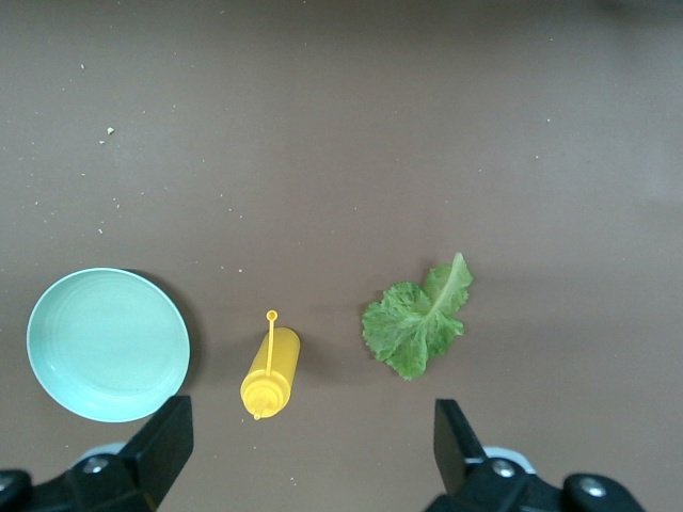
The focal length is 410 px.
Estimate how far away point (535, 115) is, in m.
0.504
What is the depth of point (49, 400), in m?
0.538
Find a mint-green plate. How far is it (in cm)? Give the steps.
Position in the image: (108, 341)
Endpoints: (54, 398), (161, 291)
Size in pixels = √((161 - 54)² + (398 - 291)²) = 151 px
Actual size ≈ 19.3 cm
Distance from the camera = focal length · actual size / size in pixels = 410 · 19.3 / 151 = 52.4 cm
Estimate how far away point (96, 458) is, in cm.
11.1
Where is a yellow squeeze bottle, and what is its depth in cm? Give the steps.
Position in the image: (267, 384)
Endpoints: (253, 361), (294, 375)
Size in pixels = √((294 - 253)² + (375 - 361)²) = 43 px
Actual size ≈ 4.4 cm
Distance from the camera = focal length · actual size / size in pixels = 410 · 4.4 / 43 = 42.0 cm
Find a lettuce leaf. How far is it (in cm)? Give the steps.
Position in the image: (411, 328)
Endpoints: (375, 357), (470, 275)
Size in pixels = √((470 - 375)² + (357 - 275)²) = 125 px
Actual size ≈ 15.8 cm
Distance from the camera = focal length · actual size / size in pixels = 410 · 15.8 / 125 = 51.8 cm
